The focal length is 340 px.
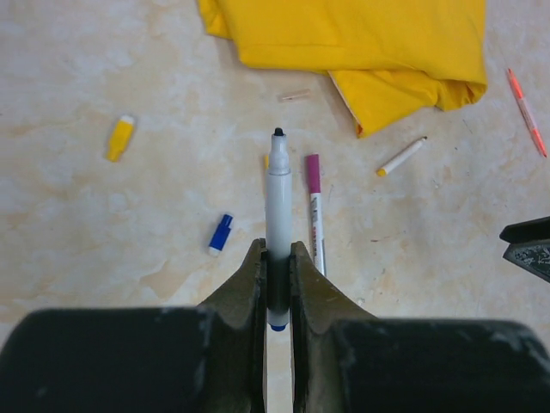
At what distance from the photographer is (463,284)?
0.41m

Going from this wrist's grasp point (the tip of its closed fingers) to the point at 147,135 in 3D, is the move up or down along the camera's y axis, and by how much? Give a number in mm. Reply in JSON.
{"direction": "up", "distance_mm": 83}

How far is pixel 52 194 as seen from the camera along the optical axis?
0.890 ft

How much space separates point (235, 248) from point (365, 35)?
0.24m

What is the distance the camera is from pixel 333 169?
362 millimetres

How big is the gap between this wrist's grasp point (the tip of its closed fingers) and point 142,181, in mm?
195

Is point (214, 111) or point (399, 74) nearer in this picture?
point (214, 111)

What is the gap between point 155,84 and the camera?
0.31m

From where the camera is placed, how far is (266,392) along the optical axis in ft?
1.02

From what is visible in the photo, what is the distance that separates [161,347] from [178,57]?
33.5 cm

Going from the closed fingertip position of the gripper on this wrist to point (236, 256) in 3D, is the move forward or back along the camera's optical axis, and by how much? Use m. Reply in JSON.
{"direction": "forward", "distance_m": 0.168}

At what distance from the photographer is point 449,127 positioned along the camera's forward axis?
0.43m

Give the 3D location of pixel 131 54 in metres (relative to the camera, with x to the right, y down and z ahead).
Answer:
(-0.134, -0.139, 0.303)

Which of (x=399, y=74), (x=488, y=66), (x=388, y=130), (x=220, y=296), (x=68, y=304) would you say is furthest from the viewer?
(x=488, y=66)

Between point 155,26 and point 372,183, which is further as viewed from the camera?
point 372,183

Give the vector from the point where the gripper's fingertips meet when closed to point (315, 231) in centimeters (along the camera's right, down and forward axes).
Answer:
(3.6, 0.5, 19.1)

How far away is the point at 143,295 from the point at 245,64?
0.751ft

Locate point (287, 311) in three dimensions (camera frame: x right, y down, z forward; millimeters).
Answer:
(3, 41, 131)

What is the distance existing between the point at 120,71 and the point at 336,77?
0.684 ft

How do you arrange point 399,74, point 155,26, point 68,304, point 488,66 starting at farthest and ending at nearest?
1. point 488,66
2. point 399,74
3. point 155,26
4. point 68,304

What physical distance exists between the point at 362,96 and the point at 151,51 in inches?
8.34

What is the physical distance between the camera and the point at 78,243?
0.900ft

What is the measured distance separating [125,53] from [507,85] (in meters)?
0.49

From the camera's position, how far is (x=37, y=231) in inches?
10.43

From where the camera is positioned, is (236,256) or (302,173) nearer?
(236,256)

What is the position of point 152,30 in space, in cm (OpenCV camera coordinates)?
(-11.9, -16.5, 31.1)

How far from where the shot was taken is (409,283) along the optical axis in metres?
0.38
